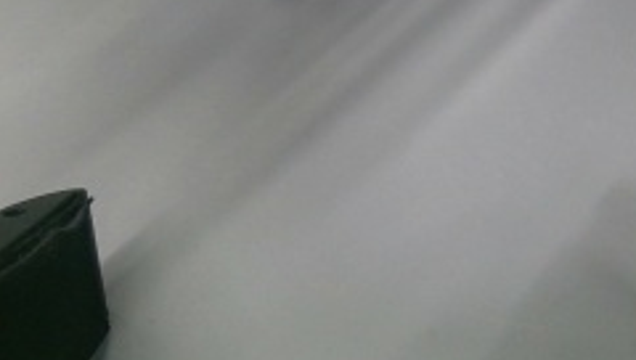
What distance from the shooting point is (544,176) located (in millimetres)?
104

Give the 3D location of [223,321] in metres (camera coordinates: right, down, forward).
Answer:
(-0.015, 0.023, 0.094)

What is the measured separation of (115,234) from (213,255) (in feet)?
0.059

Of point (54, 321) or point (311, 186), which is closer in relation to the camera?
point (54, 321)

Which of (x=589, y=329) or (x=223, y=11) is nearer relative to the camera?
(x=589, y=329)

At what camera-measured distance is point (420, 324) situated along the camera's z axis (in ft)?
0.304

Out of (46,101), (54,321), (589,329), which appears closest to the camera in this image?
(54,321)

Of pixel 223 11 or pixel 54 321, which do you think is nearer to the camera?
pixel 54 321

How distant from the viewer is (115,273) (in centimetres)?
9.8

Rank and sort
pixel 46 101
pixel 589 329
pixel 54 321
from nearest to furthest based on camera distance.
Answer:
pixel 54 321, pixel 589 329, pixel 46 101

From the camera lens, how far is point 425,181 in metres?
0.105

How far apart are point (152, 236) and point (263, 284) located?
2.2 centimetres

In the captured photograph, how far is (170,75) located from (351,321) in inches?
2.39

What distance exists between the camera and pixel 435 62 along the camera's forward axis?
117 millimetres

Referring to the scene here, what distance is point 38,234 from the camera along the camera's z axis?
70 millimetres

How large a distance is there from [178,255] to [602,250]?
0.074 metres

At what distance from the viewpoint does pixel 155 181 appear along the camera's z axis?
10.6cm

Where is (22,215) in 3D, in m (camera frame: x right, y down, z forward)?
(-0.036, 0.005, 0.072)

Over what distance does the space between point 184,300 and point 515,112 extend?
2.79 inches

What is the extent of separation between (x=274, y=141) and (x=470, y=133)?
0.122ft

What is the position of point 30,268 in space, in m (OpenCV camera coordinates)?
(-0.033, 0.010, 0.066)

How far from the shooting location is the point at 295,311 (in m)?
0.094

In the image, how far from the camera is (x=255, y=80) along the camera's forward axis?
0.116 meters
